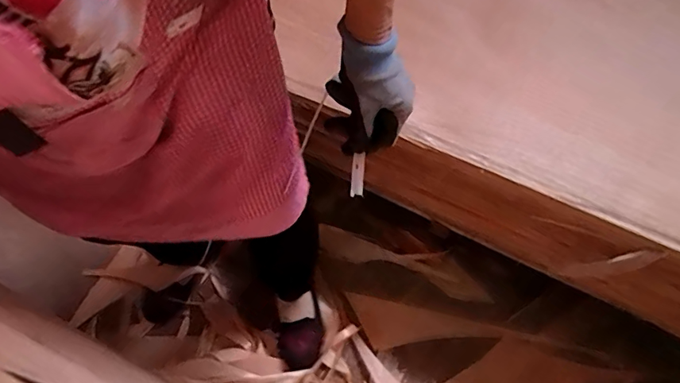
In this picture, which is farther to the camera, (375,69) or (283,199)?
(283,199)

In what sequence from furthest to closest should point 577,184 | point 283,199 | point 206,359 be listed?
point 206,359
point 577,184
point 283,199

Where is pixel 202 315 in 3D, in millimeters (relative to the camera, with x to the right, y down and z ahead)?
(-303, 275, 1058)

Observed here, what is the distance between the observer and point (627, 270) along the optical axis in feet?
2.548

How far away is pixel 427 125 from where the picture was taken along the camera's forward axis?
79.8cm

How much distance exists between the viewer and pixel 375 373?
978 millimetres

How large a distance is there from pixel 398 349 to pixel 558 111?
1.914ft

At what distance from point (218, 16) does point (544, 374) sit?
0.983 m

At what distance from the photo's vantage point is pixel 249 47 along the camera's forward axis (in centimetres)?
44.0

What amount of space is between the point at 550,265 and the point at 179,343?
2.531ft

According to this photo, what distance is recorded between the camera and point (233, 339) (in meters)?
1.011

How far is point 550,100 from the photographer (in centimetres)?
81.4

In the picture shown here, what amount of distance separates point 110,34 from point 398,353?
0.927m

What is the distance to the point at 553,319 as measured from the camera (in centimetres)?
112.0

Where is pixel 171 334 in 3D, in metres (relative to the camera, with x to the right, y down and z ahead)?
(-0.365, 0.310, 1.041)

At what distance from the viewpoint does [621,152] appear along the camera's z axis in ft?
2.538

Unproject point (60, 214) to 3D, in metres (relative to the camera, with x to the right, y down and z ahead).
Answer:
(-0.360, 0.030, 0.617)

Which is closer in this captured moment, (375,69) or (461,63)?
(375,69)

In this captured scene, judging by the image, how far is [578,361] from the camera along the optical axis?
1.030 m

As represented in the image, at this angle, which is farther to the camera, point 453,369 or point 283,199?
point 453,369

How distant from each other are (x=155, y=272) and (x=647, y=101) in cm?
99.9

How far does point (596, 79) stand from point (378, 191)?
43.1cm

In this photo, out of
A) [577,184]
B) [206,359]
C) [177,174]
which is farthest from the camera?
[206,359]
